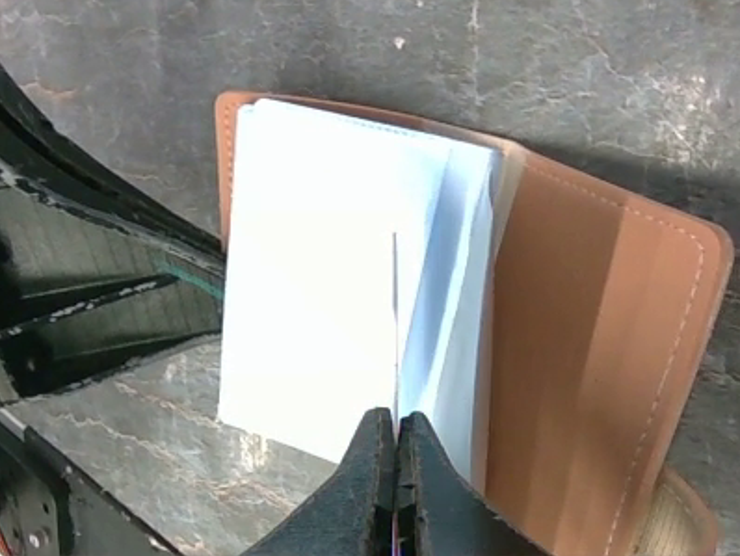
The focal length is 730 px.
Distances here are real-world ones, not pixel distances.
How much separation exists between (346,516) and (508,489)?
0.343ft

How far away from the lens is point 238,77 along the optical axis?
236 mm

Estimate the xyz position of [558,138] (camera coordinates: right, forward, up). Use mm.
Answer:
(43, 166, 31)

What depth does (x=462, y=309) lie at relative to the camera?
175 mm

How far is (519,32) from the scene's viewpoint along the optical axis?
169 mm

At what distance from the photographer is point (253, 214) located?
0.649ft

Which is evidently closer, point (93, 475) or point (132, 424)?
point (132, 424)

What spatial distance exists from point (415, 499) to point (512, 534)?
0.016 m

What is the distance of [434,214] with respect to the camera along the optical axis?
6.95 inches

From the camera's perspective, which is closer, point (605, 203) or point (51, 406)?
point (605, 203)

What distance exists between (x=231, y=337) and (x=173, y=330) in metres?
0.019

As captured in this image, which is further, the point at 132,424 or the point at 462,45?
the point at 132,424

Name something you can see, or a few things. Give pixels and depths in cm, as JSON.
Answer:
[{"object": "brown cover", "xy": [595, 359], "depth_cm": 16.2}]

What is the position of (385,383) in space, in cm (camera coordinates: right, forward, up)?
(0.4, 19.1, -2.8)

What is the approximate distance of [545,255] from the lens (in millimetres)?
168

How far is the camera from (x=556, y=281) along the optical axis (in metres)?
0.167

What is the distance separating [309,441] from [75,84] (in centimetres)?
18.5

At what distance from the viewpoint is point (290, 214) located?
193 mm
